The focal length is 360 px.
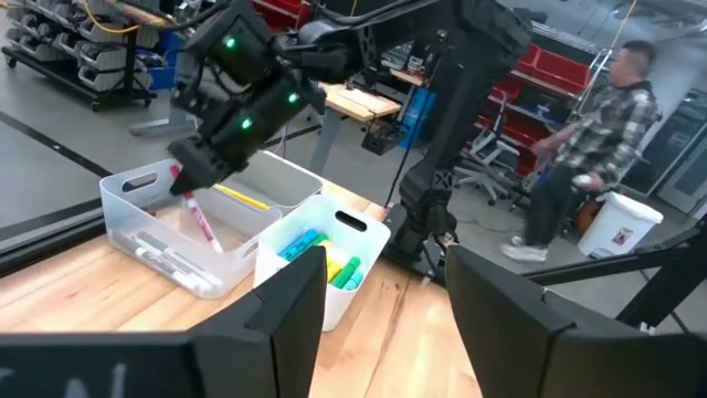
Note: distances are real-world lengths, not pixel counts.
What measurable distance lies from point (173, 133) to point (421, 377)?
2722 millimetres

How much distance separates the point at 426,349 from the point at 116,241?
1.394 feet

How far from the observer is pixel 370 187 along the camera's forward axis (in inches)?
117.03

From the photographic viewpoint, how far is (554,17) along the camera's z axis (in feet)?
12.439

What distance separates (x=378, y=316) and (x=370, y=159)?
305.6 cm

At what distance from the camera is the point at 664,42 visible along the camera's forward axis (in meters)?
3.817

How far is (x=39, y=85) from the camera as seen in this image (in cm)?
253.8

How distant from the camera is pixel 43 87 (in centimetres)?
252.7

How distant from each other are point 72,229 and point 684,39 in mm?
5382

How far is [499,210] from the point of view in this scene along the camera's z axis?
3556 millimetres

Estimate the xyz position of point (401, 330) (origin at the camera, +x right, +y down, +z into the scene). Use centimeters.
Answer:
(6.3, 17.9, 50.0)

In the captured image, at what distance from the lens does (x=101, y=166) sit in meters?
2.010

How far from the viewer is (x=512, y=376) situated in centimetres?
7.0

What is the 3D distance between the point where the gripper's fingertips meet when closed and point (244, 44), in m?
0.324

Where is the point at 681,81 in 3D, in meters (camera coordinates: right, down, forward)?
(3.592, -1.337, 3.921)

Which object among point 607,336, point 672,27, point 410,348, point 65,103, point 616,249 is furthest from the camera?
point 672,27

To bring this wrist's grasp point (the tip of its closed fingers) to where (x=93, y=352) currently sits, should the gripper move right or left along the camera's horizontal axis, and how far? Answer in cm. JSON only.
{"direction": "left", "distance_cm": 3.6}

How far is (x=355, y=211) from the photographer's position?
1.916 feet

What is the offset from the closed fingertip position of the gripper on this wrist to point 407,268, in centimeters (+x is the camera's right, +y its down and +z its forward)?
(7.7, 9.4, 50.8)

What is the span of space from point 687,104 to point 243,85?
17.625 feet

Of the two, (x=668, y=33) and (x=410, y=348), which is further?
(x=668, y=33)

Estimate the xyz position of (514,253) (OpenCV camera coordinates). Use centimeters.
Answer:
(124.1, 40.5, 280.2)

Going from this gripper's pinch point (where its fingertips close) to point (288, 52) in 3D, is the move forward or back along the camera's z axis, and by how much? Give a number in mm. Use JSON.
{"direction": "forward", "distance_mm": 265}

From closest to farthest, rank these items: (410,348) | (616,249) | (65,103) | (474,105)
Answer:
1. (410,348)
2. (474,105)
3. (65,103)
4. (616,249)

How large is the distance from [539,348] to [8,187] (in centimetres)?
227.4

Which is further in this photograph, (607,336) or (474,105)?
(474,105)

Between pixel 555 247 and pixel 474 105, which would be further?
pixel 555 247
